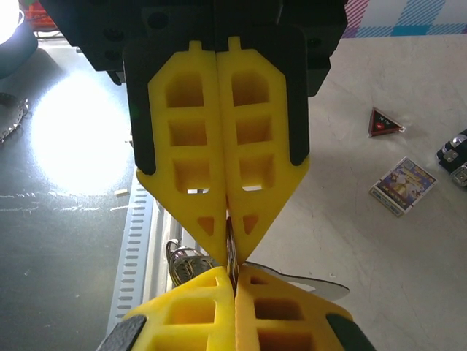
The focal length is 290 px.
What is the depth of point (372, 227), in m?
0.426
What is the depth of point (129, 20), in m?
0.090
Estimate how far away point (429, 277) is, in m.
0.389
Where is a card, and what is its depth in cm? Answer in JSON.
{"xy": [402, 184], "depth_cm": 43.8}
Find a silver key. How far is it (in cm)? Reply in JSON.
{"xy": [309, 283], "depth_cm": 39.0}
